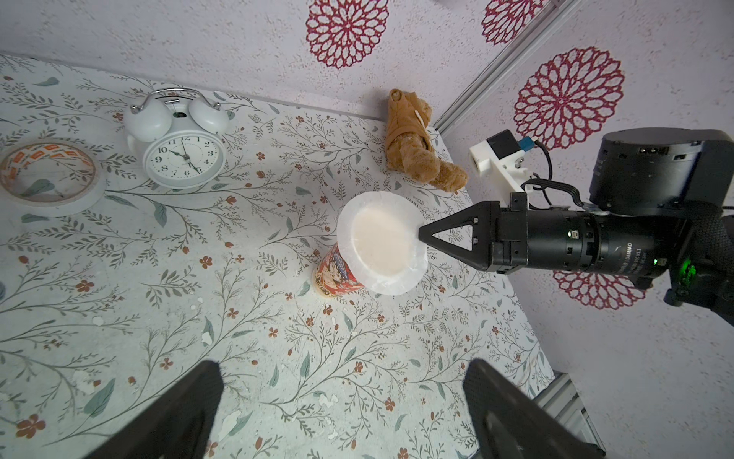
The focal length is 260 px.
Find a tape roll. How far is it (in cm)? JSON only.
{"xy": [64, 204], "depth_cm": 30.1}
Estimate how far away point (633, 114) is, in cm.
51.6
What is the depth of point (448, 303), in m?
0.54
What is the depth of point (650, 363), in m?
0.52
